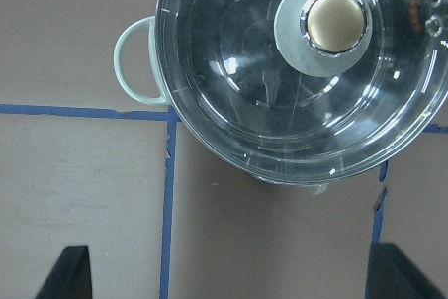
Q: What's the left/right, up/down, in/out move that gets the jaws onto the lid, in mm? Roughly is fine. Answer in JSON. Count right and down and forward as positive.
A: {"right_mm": 60, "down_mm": -83, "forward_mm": 164}
